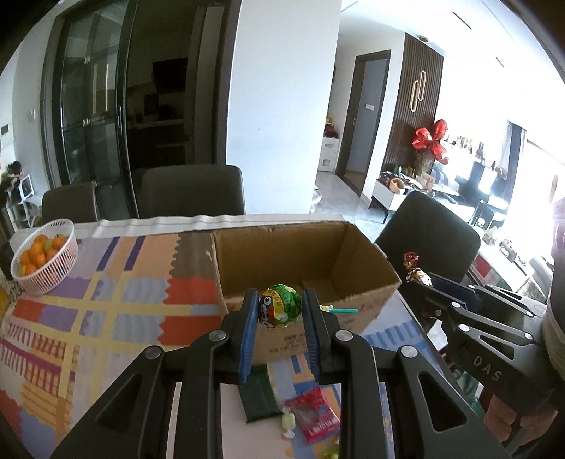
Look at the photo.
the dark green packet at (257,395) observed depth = 24.5 centimeters
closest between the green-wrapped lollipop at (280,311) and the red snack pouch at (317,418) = the green-wrapped lollipop
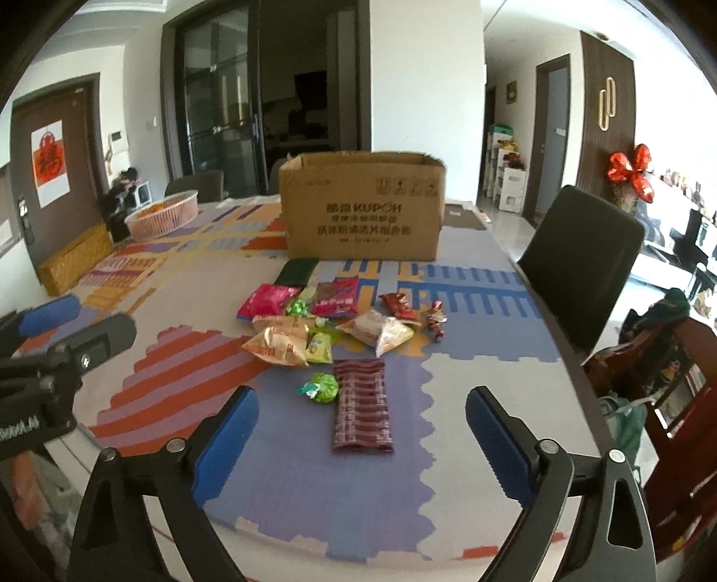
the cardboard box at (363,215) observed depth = 37.2 centimeters
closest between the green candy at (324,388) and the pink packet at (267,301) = the green candy
